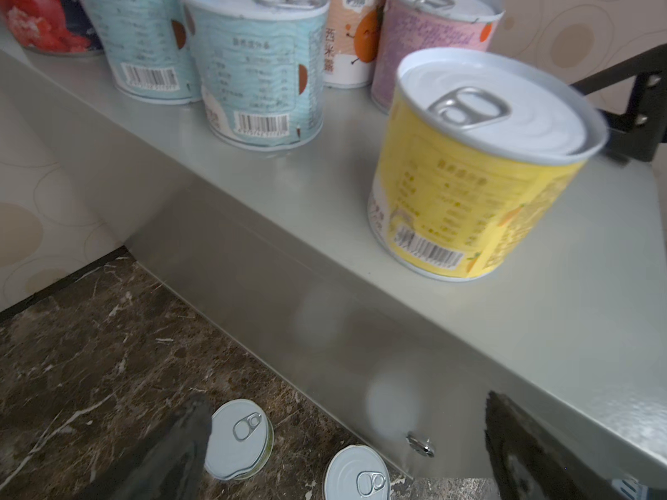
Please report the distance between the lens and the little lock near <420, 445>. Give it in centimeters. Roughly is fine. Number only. 23
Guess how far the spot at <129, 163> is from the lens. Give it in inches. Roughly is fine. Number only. 8
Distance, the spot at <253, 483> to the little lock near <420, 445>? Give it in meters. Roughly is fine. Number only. 0.24
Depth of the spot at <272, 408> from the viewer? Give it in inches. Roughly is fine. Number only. 16
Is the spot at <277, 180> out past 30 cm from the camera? no
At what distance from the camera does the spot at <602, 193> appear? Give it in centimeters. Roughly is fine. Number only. 17
